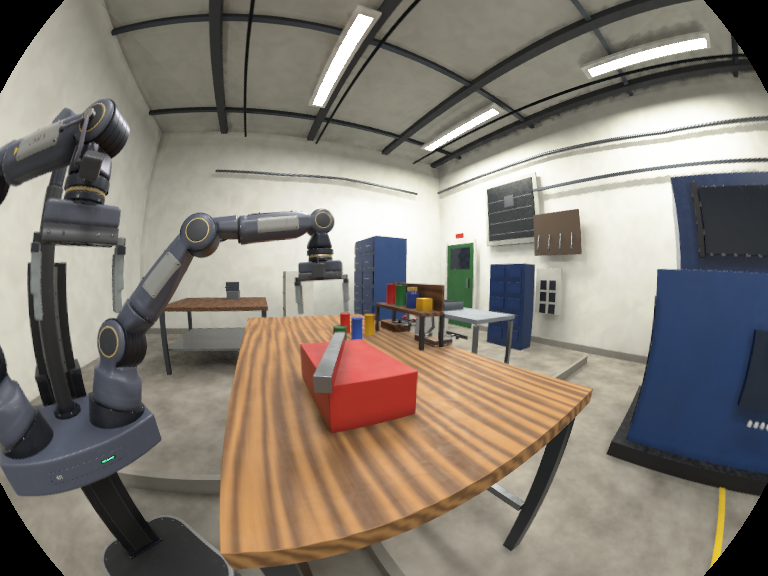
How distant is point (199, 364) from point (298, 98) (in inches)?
189.68

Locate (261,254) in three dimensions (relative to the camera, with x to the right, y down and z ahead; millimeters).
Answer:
(-2646, -724, 5147)

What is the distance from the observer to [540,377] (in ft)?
2.531

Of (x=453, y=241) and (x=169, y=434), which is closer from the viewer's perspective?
(x=169, y=434)

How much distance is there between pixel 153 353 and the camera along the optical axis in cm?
286.7

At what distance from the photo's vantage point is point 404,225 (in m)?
6.741

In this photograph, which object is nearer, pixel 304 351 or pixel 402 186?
pixel 304 351

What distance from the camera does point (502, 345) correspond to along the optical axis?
4338mm

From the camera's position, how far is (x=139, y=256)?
3.753m

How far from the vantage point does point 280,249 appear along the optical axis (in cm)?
533.5

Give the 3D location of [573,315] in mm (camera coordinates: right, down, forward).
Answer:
(3426, 497, 3805)

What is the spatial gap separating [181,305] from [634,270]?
651.4cm

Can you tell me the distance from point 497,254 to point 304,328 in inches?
197.66

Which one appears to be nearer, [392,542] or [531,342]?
[392,542]

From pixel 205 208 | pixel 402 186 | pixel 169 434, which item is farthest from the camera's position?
pixel 402 186

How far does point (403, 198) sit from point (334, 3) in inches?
204.55

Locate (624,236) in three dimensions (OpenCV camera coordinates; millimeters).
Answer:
(3902, -836, 2864)

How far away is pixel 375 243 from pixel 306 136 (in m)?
3.425

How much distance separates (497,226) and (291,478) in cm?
582.5

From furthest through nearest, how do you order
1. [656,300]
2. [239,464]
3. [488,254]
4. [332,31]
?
[488,254] > [332,31] > [656,300] > [239,464]

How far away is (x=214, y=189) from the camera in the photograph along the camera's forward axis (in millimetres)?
4536

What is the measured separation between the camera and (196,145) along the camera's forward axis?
13.737ft

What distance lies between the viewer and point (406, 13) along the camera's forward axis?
5.874 feet
